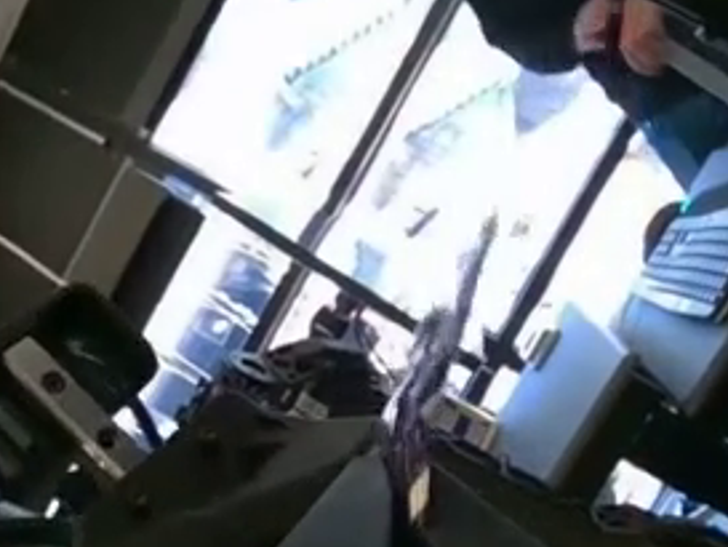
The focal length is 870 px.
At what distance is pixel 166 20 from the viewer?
295.5cm

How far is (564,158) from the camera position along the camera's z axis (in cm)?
303.9

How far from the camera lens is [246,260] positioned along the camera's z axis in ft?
10.28

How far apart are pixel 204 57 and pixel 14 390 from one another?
3039 millimetres

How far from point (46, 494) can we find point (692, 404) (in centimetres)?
89.9

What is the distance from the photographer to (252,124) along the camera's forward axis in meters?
3.12

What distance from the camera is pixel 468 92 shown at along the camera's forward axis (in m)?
3.15

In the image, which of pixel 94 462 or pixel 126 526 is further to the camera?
pixel 94 462

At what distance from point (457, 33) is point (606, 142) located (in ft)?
2.14

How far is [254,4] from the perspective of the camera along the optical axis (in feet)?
10.26

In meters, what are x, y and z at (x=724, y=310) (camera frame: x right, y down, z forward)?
(0.418, 0.045, 1.028)

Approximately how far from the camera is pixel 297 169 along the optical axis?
3.13 m

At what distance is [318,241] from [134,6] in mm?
1016

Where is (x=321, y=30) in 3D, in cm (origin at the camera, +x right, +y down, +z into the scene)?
(-15.8, -85.6, 313.4)

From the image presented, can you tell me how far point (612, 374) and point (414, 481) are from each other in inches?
41.45

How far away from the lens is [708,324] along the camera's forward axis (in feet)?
3.46

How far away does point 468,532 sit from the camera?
81 mm

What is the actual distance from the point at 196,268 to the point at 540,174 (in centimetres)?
126.0

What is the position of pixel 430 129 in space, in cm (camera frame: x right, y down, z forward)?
(23.1, -50.7, 314.5)
